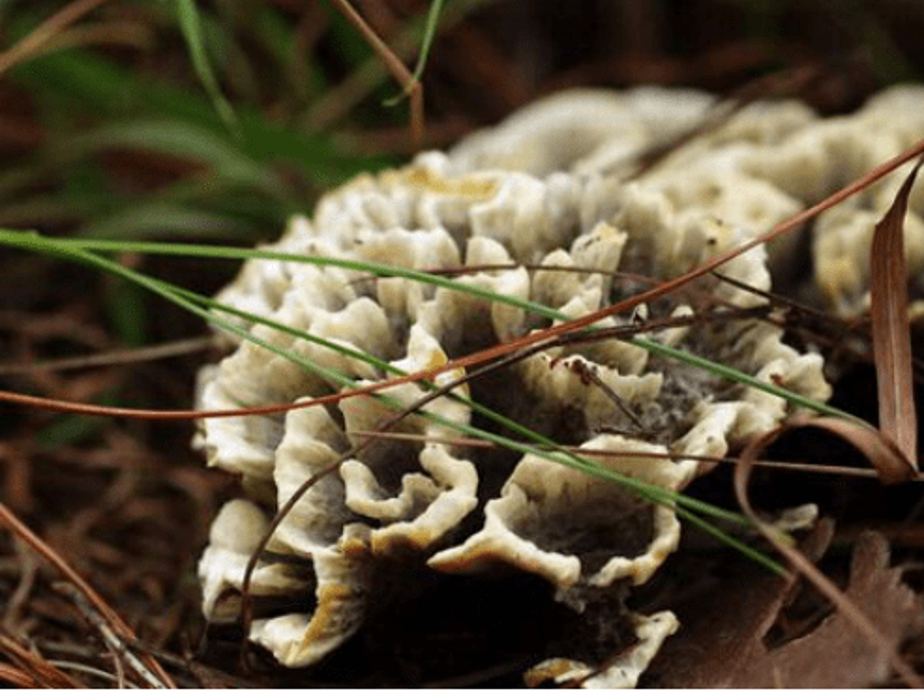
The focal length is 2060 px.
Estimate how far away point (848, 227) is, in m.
0.34
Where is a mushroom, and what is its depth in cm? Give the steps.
Position in the image: (533, 394)
Opposite edges: (212, 529), (769, 281)
Size in the image = √((769 - 212)² + (529 - 281)²) = 610 px
Actual size ≈ 8.9 cm
Distance from the camera = focal length × actual size / size in the image = 2060 × 8.9 / 610 = 30.1 cm
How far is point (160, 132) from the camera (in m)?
0.40
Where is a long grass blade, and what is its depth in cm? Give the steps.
Position in the image: (435, 283)
Opposite edges: (0, 231), (855, 418)
Size in the image = √((855 - 0)² + (418 - 231)²) = 875 px
Actual size ≈ 12.0 cm
Distance from the camera = focal length × actual size / size in the image = 2060 × 12.0 / 875 = 28.3 cm
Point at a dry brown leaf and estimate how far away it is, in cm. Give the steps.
Position in the image: (893, 328)
Opposite edges: (908, 178), (915, 467)
Size in the image = √((915 - 908)² + (467 - 178)²) = 289 px
Actual size ≈ 4.1 cm
Distance from the camera = focal length × actual size / size in the image = 2060 × 4.1 / 289 = 29.2 cm
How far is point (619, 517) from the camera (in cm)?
29.5
